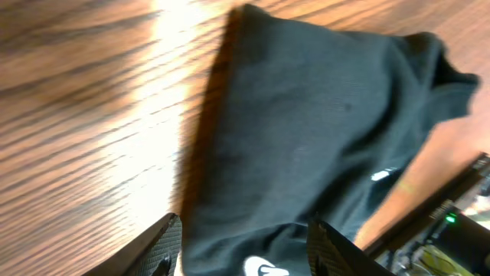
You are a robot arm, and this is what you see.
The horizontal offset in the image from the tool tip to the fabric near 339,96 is 47 mm right.
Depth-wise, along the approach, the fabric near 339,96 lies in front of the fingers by 48 mm.
